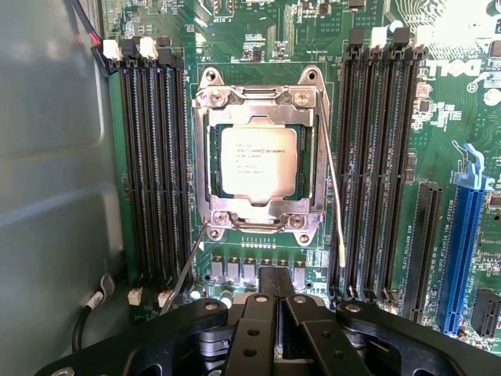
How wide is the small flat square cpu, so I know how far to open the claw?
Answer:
4.3 cm
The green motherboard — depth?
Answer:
16.9 cm
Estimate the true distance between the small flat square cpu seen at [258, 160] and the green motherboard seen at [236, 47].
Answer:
6.4 cm
